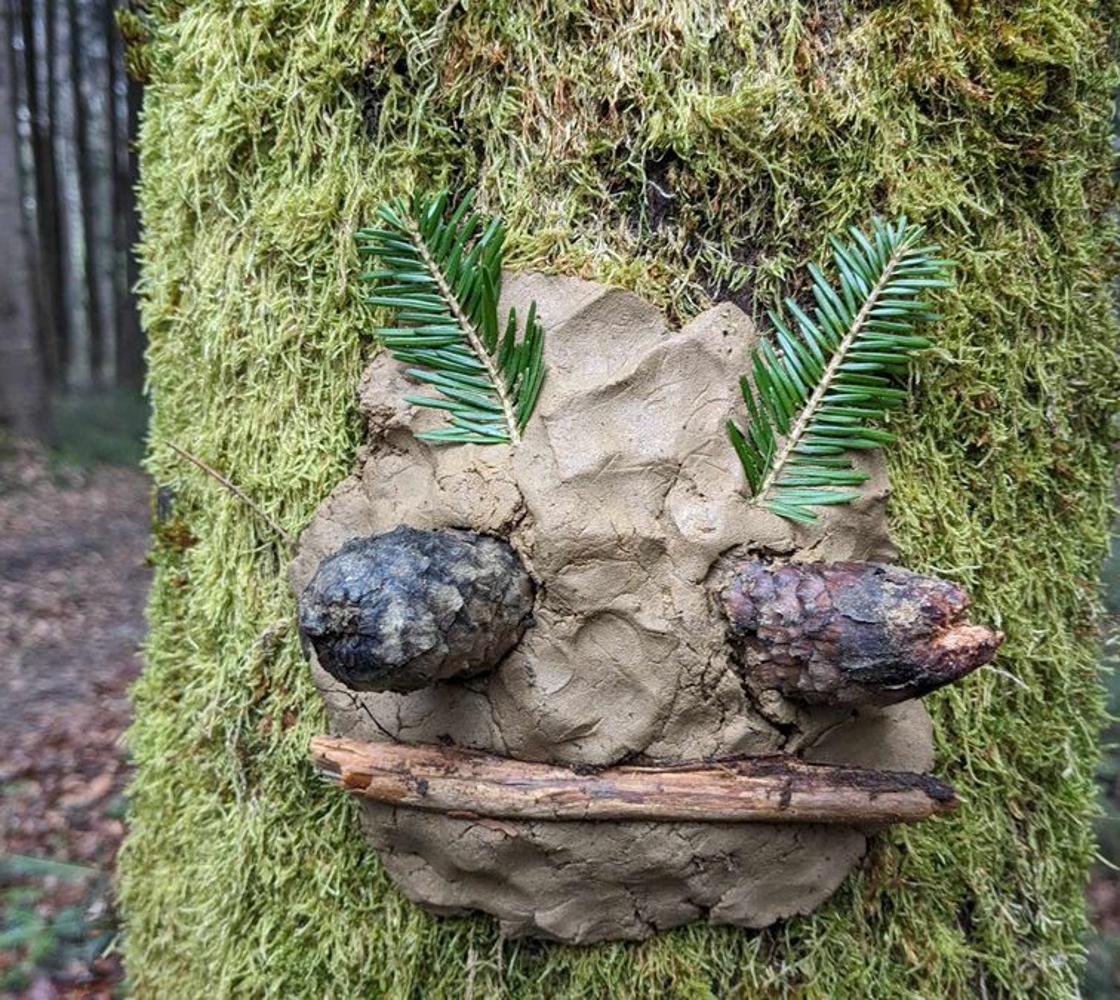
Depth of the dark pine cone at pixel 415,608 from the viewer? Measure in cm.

25.3 cm.

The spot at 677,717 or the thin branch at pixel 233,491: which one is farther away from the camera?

The thin branch at pixel 233,491.

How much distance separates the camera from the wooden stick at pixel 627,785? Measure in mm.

277 mm.

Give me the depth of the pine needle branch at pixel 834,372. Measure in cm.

29.2 cm.

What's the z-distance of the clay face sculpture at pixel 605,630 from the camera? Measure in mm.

281 mm.

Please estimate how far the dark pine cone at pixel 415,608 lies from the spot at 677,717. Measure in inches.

2.9 in.

